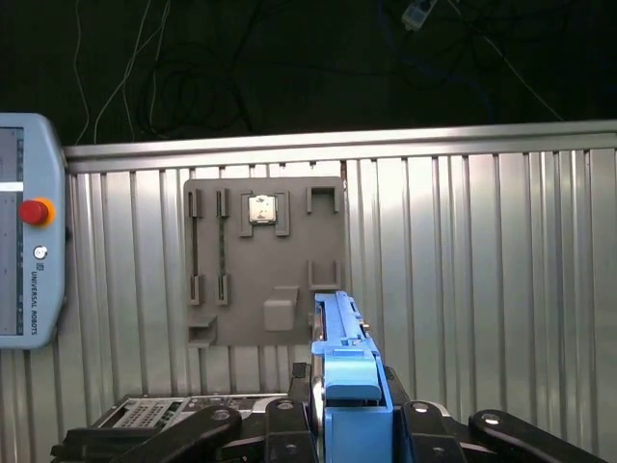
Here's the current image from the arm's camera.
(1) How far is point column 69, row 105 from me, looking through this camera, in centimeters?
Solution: 132.2 cm
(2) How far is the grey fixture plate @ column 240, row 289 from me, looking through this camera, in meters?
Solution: 0.494 m
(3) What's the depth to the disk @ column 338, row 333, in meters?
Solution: 0.164 m
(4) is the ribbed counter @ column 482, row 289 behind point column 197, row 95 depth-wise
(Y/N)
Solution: N
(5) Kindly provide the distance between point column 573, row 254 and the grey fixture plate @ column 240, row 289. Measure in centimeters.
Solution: 43.8 cm
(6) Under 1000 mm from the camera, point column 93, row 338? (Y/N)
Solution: Y
